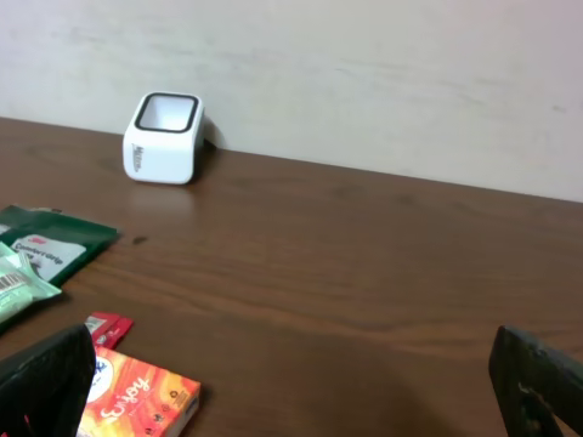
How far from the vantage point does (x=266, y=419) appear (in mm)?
251

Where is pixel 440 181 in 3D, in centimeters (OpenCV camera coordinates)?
(22.6, -5.6, 60.0)

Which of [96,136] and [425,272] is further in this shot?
[96,136]

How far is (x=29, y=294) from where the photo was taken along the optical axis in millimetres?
289

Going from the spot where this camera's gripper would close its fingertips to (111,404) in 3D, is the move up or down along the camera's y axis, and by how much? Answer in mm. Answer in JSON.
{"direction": "down", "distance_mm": 69}

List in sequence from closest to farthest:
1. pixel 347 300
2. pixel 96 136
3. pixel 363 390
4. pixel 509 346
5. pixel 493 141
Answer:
pixel 509 346, pixel 363 390, pixel 347 300, pixel 493 141, pixel 96 136

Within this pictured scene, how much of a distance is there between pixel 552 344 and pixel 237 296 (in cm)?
27.2

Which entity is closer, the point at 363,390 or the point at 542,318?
the point at 363,390

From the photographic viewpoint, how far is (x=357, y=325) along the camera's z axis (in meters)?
0.33

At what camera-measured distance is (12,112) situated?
2.123 feet

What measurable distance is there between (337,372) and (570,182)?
49.6 cm

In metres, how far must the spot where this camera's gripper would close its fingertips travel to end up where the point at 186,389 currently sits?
0.16

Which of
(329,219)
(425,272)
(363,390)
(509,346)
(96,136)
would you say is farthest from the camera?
(96,136)

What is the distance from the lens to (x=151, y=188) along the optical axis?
49.0 cm

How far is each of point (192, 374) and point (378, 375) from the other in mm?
134

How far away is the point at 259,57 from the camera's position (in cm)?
54.8

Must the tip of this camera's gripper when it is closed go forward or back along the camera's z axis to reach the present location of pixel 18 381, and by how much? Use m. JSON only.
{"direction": "back", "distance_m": 0.023}

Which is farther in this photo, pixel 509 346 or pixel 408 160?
pixel 408 160

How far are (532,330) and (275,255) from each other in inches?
9.58

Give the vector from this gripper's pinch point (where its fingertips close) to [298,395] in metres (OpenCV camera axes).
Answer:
(0.006, 0.086, 0.174)

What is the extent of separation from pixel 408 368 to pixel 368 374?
33 mm

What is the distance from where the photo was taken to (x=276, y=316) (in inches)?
12.97

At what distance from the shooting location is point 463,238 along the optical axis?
1.535 ft

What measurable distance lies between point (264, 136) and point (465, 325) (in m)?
0.39

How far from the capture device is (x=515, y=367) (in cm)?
8.4

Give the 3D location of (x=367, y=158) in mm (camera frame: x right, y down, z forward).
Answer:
(115, -91, 598)

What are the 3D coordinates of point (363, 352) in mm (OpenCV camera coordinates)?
(56, 104, 306)
